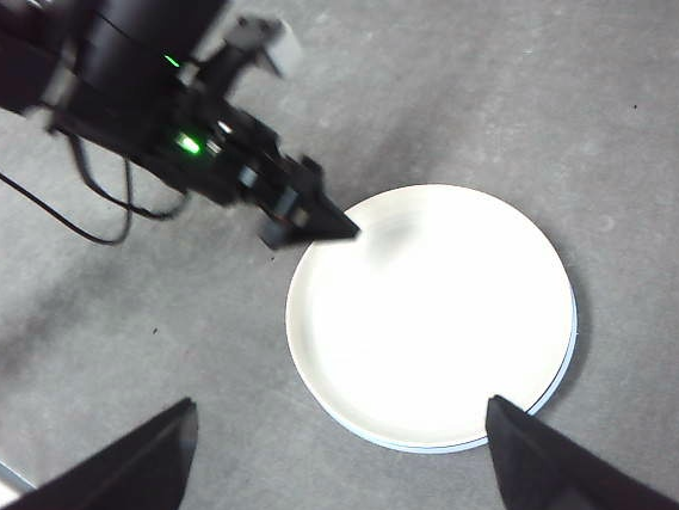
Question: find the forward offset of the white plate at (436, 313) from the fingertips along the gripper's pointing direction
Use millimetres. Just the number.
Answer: 269

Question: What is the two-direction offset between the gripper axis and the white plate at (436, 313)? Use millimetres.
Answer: right 72 / down 96

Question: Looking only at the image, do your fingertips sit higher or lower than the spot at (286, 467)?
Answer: higher

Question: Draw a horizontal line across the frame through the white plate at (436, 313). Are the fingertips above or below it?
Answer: below

